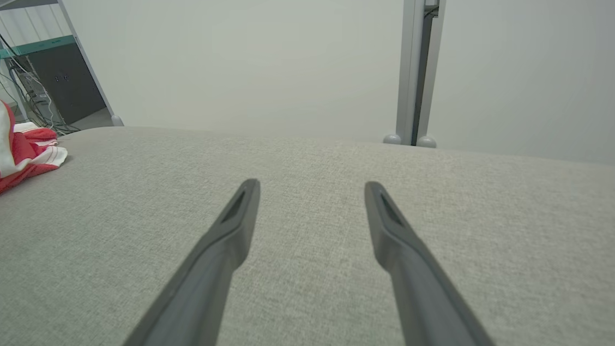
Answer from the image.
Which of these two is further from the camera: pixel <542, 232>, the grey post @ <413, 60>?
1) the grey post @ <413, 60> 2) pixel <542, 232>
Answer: 1) the grey post @ <413, 60>
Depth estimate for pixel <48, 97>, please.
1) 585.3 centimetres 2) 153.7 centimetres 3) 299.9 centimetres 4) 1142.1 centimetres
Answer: 2) 153.7 centimetres
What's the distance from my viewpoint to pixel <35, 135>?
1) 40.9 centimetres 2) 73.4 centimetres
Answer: 1) 40.9 centimetres
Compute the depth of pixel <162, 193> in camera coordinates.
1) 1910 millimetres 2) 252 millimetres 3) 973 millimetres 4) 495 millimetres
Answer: 2) 252 millimetres
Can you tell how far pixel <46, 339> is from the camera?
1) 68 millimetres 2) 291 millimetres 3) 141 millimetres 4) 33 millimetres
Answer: 3) 141 millimetres
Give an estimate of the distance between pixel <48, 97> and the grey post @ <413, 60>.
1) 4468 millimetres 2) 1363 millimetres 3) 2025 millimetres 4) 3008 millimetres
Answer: 3) 2025 millimetres
